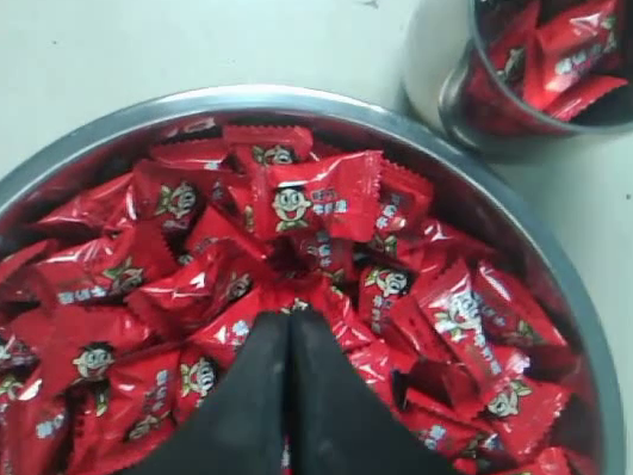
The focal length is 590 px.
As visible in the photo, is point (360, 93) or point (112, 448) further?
point (360, 93)

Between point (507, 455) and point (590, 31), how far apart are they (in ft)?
0.461

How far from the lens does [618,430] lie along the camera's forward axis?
0.644ft

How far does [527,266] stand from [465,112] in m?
0.060

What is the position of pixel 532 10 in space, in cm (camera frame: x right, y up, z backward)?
(6.2, 6.5, -16.8)

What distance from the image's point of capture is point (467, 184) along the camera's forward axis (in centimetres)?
19.1

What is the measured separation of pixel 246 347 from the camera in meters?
0.099

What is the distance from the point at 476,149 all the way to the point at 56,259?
137 mm

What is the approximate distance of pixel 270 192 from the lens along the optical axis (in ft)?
0.618

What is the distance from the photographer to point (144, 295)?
7.50 inches

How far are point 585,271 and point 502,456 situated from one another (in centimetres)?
7.6

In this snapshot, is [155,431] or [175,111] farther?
[155,431]

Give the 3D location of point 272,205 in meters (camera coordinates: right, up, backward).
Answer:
(-0.014, 0.010, -0.188)

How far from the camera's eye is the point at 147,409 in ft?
0.645

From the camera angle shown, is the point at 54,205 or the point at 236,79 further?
the point at 236,79

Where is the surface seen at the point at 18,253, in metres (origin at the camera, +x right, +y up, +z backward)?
(-0.093, -0.005, -0.183)

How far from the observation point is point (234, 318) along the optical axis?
19.8 centimetres

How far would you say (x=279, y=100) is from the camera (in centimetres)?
18.4

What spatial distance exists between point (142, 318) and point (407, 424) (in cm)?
9.8

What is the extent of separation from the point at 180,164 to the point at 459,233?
0.098 meters

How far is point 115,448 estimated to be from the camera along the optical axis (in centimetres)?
19.7
